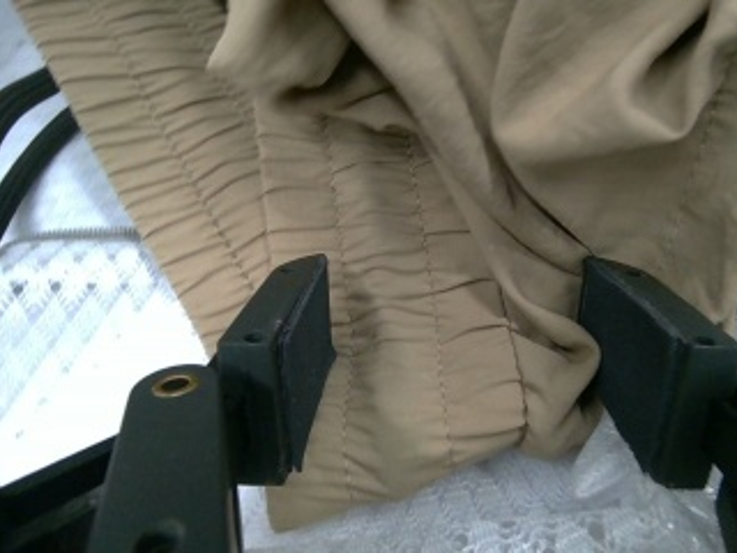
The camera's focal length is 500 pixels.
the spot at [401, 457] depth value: 8 cm
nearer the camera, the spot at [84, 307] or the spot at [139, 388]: the spot at [139, 388]
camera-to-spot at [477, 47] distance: 8 cm
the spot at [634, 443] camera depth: 8 cm
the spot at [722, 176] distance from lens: 8 cm
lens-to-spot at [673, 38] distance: 7 cm
